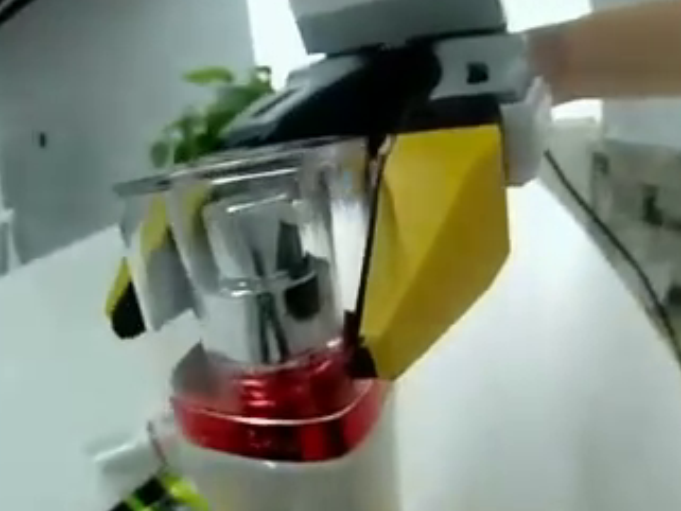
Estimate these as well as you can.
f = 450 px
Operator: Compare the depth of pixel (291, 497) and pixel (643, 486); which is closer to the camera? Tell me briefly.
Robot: Looks like pixel (291, 497).
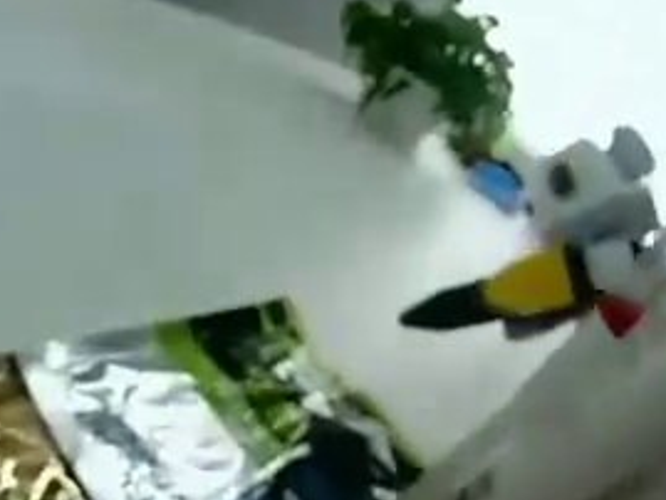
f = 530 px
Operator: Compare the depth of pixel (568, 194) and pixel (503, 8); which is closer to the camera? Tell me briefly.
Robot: Looks like pixel (568, 194).
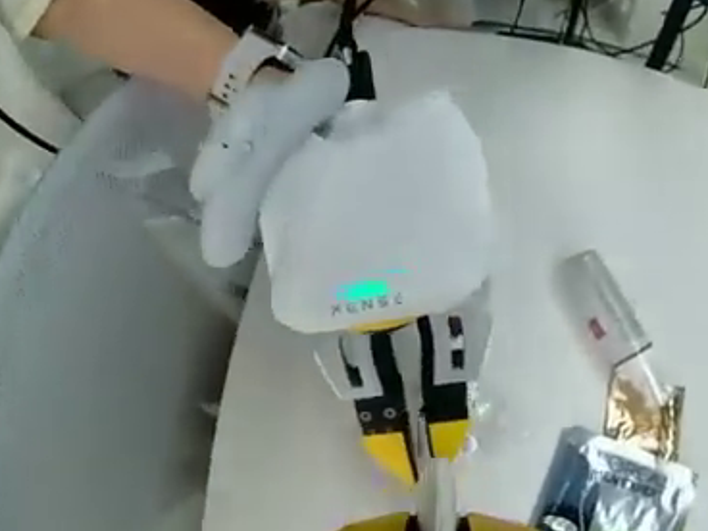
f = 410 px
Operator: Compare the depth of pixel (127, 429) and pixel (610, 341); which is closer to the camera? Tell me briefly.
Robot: Looks like pixel (610, 341).
